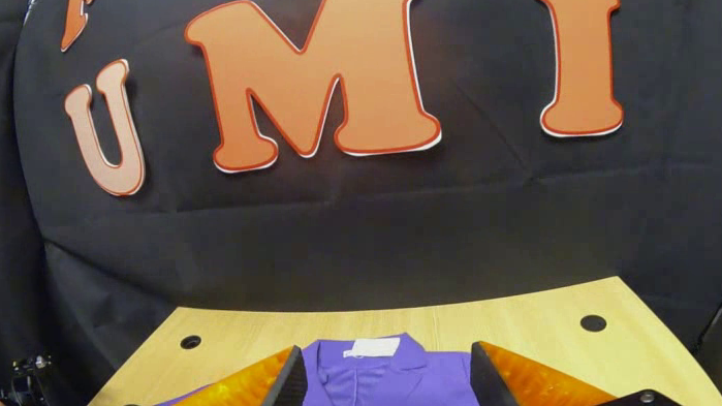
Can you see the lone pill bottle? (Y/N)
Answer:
N.
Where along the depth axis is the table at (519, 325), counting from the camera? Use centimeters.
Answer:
52.9 cm.
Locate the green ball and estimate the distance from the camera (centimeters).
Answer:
There isn't a green ball in this view.
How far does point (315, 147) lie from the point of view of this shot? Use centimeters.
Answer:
46.0 cm.
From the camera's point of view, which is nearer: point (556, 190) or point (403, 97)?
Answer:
Point (403, 97).
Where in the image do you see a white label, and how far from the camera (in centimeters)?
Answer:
(371, 347), 53.0 cm
